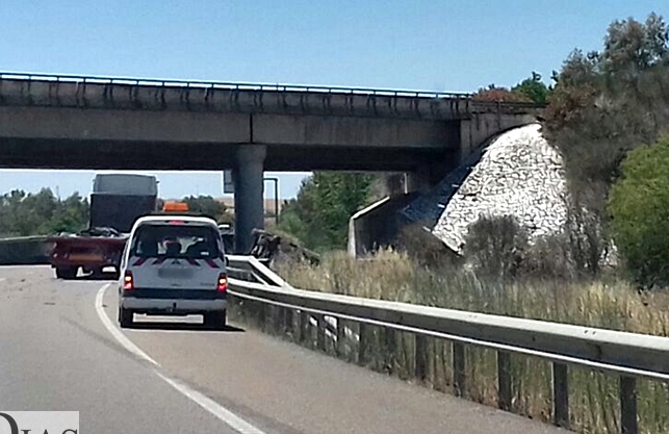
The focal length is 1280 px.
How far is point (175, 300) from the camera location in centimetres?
2209

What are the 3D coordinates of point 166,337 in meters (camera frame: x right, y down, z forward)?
(-2.68, 1.93, 20.56)

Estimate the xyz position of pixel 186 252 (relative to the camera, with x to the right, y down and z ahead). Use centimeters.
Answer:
(-256, 61, 2227)

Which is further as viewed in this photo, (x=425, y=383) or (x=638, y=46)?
(x=638, y=46)

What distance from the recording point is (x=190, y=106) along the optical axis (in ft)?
185

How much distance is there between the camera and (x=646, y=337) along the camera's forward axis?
9.93 m

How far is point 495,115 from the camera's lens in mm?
63157

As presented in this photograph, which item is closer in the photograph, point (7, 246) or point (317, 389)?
point (317, 389)

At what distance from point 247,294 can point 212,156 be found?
4187cm

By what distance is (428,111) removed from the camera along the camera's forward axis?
196ft

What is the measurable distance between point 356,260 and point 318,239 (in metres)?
49.2

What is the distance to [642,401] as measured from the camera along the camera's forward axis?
1076 cm

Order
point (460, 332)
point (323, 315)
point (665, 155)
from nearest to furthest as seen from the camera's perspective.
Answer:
point (460, 332) < point (323, 315) < point (665, 155)

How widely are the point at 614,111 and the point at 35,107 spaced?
79.4 feet

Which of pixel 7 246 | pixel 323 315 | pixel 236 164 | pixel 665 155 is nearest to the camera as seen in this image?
pixel 323 315

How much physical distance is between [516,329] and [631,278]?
76.0ft

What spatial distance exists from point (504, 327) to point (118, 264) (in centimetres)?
3631

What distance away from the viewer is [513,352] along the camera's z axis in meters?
11.9

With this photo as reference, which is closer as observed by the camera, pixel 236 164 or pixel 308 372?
pixel 308 372

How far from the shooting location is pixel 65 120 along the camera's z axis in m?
55.1

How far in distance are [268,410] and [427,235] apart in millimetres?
33562

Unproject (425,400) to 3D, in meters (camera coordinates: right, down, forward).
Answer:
(0.91, 1.85, 12.95)

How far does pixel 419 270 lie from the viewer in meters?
25.1
